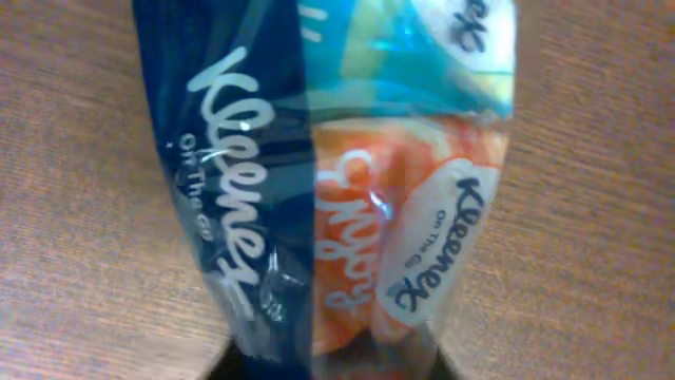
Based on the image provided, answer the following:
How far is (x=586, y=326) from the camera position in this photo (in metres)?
0.145

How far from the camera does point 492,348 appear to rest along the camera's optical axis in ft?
0.461

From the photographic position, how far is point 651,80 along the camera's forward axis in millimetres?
145

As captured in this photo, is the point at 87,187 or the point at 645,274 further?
the point at 645,274

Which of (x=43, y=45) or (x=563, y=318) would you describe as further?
(x=563, y=318)

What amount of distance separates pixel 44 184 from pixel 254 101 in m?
0.080

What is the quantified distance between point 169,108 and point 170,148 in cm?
1.4

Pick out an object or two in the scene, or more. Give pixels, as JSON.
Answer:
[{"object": "tissue pack", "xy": [338, 179]}]

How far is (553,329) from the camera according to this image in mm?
144

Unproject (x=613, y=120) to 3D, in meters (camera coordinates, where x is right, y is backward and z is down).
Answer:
(0.118, -0.144, -0.029)

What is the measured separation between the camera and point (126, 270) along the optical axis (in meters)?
0.123

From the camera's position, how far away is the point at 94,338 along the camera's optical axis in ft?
0.402

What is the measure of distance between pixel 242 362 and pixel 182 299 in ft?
0.242

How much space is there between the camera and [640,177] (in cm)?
14.6

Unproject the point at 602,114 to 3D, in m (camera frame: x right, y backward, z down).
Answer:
(0.113, -0.143, -0.032)

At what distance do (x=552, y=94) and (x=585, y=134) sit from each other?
0.074 ft

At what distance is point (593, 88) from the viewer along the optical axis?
0.142 meters
